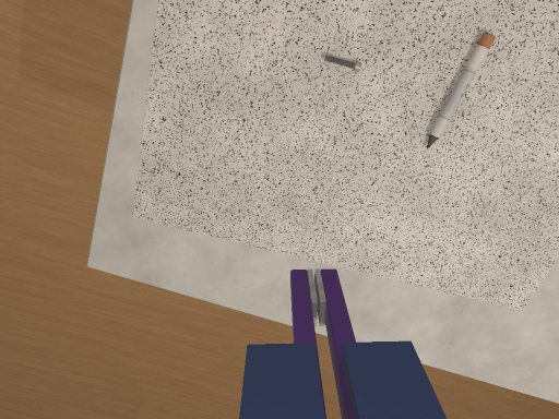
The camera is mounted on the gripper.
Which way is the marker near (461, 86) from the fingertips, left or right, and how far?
169 millimetres to the right

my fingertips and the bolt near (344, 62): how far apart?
296 millimetres

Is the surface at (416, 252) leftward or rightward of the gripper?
right

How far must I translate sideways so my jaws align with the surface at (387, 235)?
119 millimetres to the right

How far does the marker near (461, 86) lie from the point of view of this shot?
367 millimetres

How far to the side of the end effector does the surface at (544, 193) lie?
292 millimetres to the right

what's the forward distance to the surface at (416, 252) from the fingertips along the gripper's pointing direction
295 millimetres

